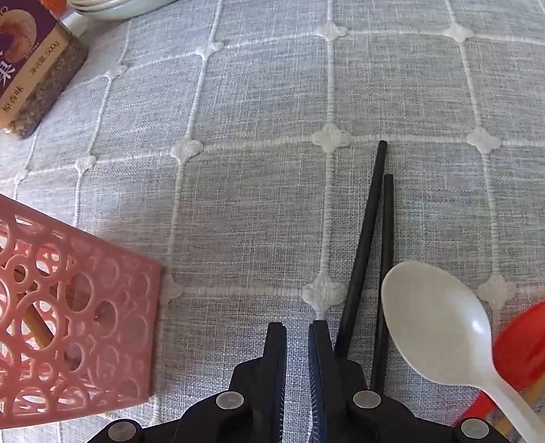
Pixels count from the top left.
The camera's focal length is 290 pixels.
<question>Report the depth value at the surface at x=478, y=285. (in cm)</question>
<answer>12.1 cm</answer>
<question>How far from the camera would you say the surface at x=319, y=64 is (cm)?</question>
<answer>17.0 cm</answer>
<question>Judging from the image, how far is the surface at x=290, y=174 from the surface at x=319, y=64 (cm)?</question>
<answer>6.6 cm</answer>
<question>Which of the surface at x=290, y=174 and the surface at x=102, y=401 is at the front, depth-wise?</question>
<answer>the surface at x=102, y=401</answer>
<question>In this picture, how far from the camera is the surface at x=254, y=44 (cm)?</question>
<answer>18.4 cm</answer>
<question>9 cm — is the surface at x=142, y=286 closer than that to the camera?</question>
<answer>nope</answer>
<question>I need to know if the surface at x=437, y=45 is closer than 30 cm to the camera.</question>
<answer>yep</answer>
